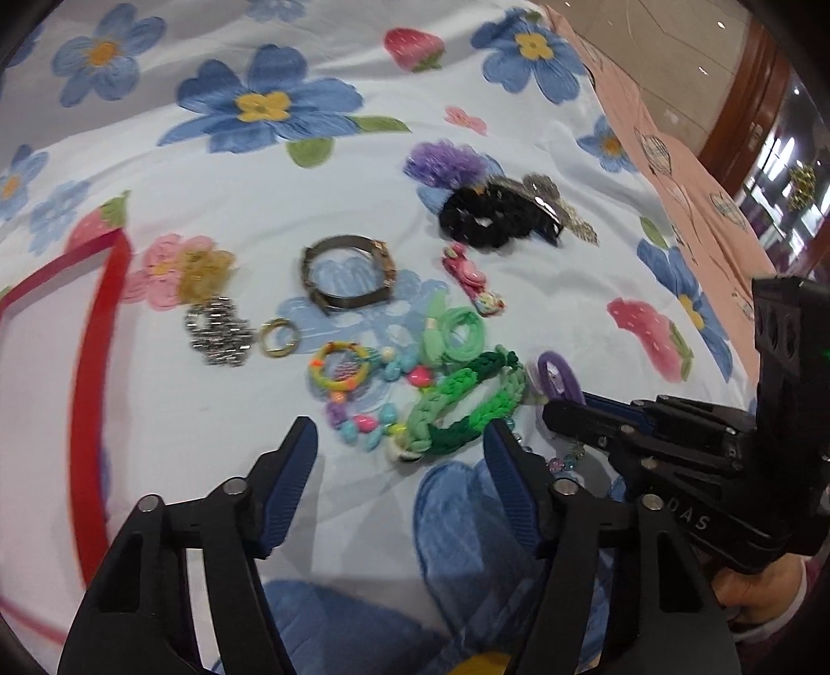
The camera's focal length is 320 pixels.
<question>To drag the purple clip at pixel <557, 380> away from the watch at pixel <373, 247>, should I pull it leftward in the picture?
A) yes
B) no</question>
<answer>B</answer>
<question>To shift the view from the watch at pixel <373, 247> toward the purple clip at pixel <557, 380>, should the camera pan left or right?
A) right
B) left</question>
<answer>A</answer>
